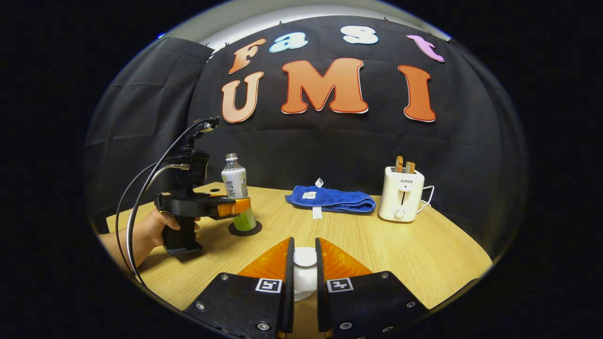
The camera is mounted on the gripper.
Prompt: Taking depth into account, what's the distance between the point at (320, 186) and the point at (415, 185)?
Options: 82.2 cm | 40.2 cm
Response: 40.2 cm

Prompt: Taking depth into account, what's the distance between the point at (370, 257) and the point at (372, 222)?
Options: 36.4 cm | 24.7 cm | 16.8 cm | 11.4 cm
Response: 16.8 cm

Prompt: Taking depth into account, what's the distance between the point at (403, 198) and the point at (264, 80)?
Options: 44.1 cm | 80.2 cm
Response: 80.2 cm

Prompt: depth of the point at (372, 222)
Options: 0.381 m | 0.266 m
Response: 0.381 m

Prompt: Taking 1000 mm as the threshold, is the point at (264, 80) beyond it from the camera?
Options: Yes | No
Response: No

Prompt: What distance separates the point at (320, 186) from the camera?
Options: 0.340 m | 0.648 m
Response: 0.648 m

